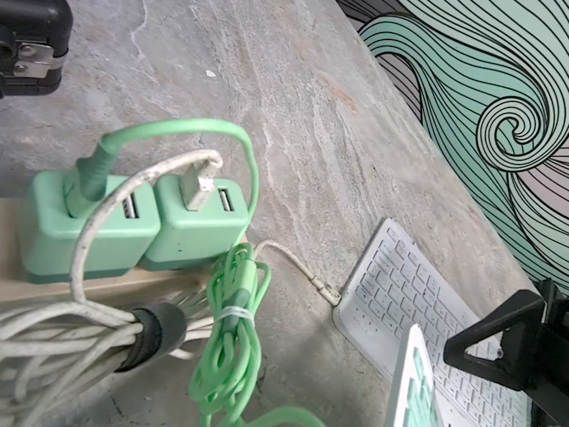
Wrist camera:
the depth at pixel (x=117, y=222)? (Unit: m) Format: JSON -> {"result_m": 0.158}
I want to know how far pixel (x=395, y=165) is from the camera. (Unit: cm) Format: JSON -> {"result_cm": 46.0}
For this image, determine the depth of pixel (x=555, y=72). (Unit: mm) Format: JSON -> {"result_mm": 492}
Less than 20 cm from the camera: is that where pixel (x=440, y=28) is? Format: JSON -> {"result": false}
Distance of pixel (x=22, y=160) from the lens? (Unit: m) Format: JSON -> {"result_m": 0.238}
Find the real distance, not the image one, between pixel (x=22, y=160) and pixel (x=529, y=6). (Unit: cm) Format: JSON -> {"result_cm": 59.0}
